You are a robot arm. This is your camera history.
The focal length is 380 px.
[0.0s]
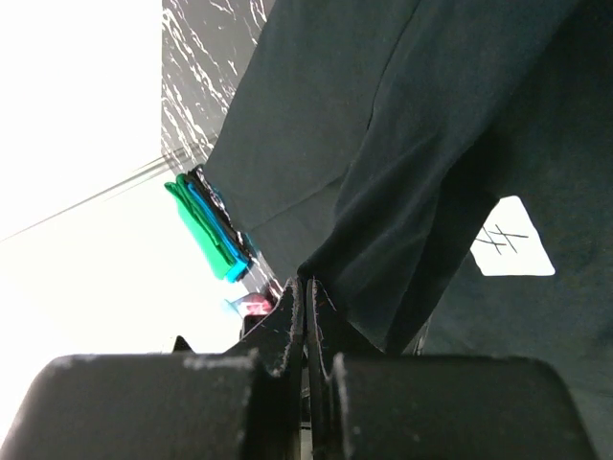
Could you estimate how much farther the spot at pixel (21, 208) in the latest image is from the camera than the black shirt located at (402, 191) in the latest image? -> Something like 22.6 inches.
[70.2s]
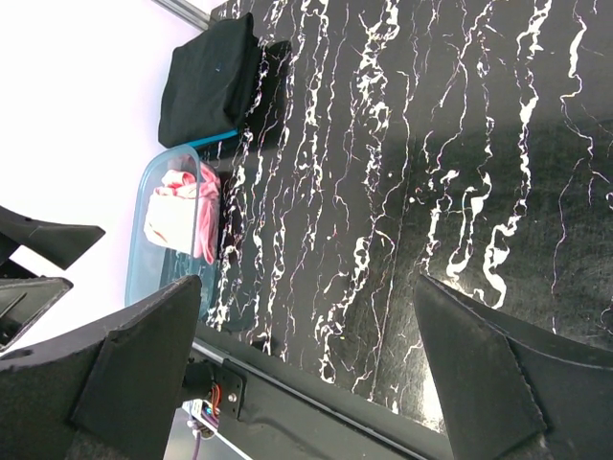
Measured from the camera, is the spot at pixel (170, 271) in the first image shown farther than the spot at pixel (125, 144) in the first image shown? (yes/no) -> yes
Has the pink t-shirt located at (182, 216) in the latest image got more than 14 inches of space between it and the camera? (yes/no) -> yes
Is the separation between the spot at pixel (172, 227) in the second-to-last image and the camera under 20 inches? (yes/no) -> no
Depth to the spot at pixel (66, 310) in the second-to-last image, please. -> It's about 33.0 inches away.
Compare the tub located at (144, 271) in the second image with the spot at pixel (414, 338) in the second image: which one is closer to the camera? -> The spot at pixel (414, 338) in the second image, by the look of it.
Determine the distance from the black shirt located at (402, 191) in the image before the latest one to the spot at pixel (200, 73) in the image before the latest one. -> 14.6 inches
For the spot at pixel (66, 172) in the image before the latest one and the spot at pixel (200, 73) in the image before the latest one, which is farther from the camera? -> I'd go with the spot at pixel (66, 172) in the image before the latest one.
